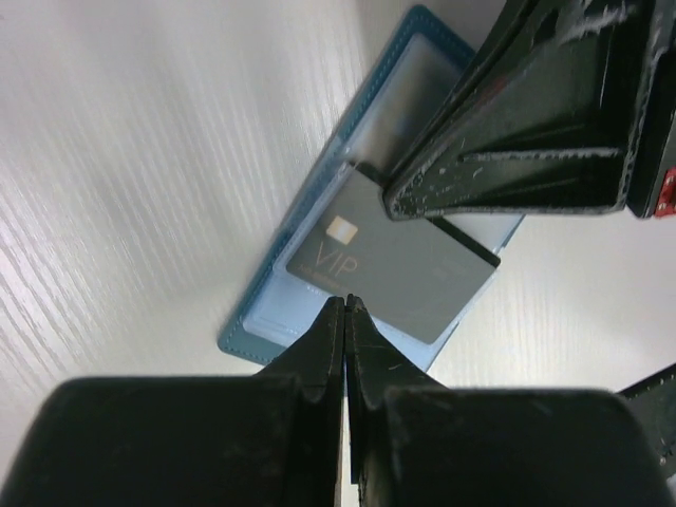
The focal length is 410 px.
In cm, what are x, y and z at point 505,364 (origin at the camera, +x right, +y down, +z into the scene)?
(9.4, 6.4, 23.9)

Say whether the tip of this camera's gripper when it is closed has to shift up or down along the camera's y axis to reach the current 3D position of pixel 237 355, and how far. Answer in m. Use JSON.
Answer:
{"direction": "down", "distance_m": 0.024}

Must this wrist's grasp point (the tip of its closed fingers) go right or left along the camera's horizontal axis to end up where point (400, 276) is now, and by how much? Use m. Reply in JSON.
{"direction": "right", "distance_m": 0.025}

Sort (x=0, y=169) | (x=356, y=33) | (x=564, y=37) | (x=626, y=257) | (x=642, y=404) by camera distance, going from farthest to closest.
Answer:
(x=642, y=404), (x=626, y=257), (x=356, y=33), (x=0, y=169), (x=564, y=37)

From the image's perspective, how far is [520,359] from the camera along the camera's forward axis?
242mm

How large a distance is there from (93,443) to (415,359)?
0.184 m

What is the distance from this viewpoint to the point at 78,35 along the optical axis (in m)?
0.125

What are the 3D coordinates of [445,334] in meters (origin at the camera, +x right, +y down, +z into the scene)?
(0.049, 0.039, 0.199)

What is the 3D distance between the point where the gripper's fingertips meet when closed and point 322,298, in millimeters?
29

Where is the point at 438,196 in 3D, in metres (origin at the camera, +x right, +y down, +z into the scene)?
(0.036, -0.021, 0.155)

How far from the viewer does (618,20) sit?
105 millimetres

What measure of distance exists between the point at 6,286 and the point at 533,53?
0.184 m

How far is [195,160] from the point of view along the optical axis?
148mm

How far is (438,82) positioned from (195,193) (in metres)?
0.105

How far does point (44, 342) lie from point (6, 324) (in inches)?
0.53

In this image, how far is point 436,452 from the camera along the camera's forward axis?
3.0 centimetres

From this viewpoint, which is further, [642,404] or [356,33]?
[642,404]

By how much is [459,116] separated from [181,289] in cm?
12.1

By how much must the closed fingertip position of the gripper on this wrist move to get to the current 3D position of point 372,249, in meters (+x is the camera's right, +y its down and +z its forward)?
(0.011, -0.021, 0.027)

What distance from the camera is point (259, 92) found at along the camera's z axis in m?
0.147

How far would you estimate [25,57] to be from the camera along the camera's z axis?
0.123 meters

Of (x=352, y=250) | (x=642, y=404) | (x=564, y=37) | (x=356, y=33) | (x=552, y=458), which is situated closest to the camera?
(x=552, y=458)

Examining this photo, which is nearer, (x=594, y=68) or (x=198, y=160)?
(x=594, y=68)

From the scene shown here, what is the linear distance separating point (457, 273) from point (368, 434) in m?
0.152

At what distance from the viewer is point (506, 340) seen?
0.763ft

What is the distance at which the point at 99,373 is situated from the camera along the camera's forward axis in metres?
0.162

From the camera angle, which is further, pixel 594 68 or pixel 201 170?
pixel 201 170
